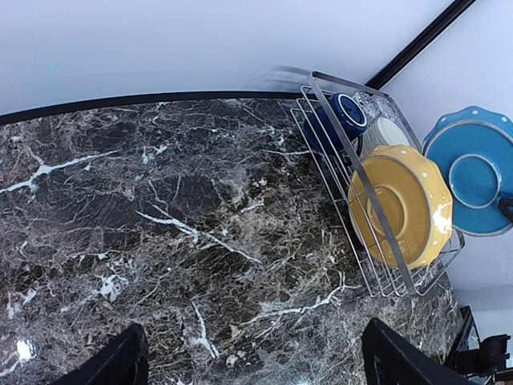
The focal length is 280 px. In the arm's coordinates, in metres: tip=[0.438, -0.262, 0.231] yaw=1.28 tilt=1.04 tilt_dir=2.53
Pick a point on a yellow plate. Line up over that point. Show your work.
Yellow plate: at (414, 196)
Where the gripper would land: (160, 338)
Error right in the image ≈ 0.262 m
Error up in the image ≈ 0.156 m
Image right, in the arm's axes = (cos(yaw), sin(yaw)) = (cos(1.28), sin(1.28)) = (0.287, 0.958)
Image up, in the arm's axes = (-sin(yaw), cos(yaw)) = (-0.958, 0.287)
Move = error right × image right + error up × image up = 0.262 × (0.287, 0.958) + 0.156 × (-0.958, 0.287) = (-0.074, 0.296) m
Goal = tip + move = (0.438, -0.262) + (-0.074, 0.296) = (0.364, 0.034) m
Length of the move = √((-0.074)² + 0.296²) = 0.305 m
Lined up before the move (within 0.02 m)? 0.305 ≥ 0.02, so no
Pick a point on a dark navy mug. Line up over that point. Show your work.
Dark navy mug: at (348, 111)
Where the gripper would land: (160, 338)
Error right in the image ≈ 0.231 m
Error up in the image ≈ 0.332 m
Image right, in the arm's axes = (cos(yaw), sin(yaw)) = (cos(1.28), sin(1.28)) = (0.287, 0.958)
Image up, in the arm's axes = (-sin(yaw), cos(yaw)) = (-0.958, 0.287)
Move = error right × image right + error up × image up = 0.231 × (0.287, 0.958) + 0.332 × (-0.958, 0.287) = (-0.252, 0.317) m
Goal = tip + move = (0.438, -0.262) + (-0.252, 0.317) = (0.186, 0.055) m
Length of the move = √((-0.252)² + 0.317²) = 0.405 m
Lined up before the move (within 0.02 m)? 0.405 ≥ 0.02, so no
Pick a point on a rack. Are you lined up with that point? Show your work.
Rack: at (383, 285)
Where the gripper would land: (160, 338)
Error right in the image ≈ 0.382 m
Error up in the image ≈ 0.083 m
Image right, in the arm's axes = (cos(yaw), sin(yaw)) = (cos(1.28), sin(1.28)) = (0.287, 0.958)
Image up, in the arm's axes = (-sin(yaw), cos(yaw)) = (-0.958, 0.287)
Move = error right × image right + error up × image up = 0.382 × (0.287, 0.958) + 0.083 × (-0.958, 0.287) = (0.030, 0.390) m
Goal = tip + move = (0.438, -0.262) + (0.030, 0.390) = (0.468, 0.128) m
Length of the move = √(0.030² + 0.390²) = 0.391 m
Lined up (within 0.02 m)? 0.391 ≥ 0.02, so no
